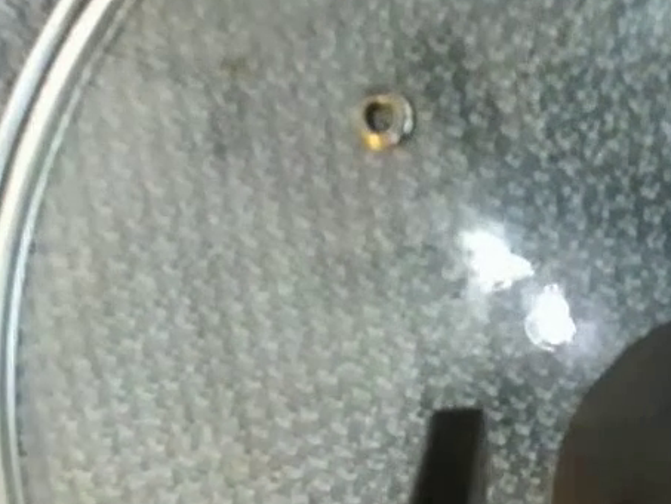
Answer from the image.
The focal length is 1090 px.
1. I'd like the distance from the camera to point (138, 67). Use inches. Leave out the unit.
8.0
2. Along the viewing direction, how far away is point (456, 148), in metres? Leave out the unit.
0.194
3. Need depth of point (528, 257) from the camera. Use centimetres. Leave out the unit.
19.4
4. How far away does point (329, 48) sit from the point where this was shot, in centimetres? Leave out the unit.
19.6
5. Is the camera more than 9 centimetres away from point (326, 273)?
yep
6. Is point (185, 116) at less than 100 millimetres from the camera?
nope
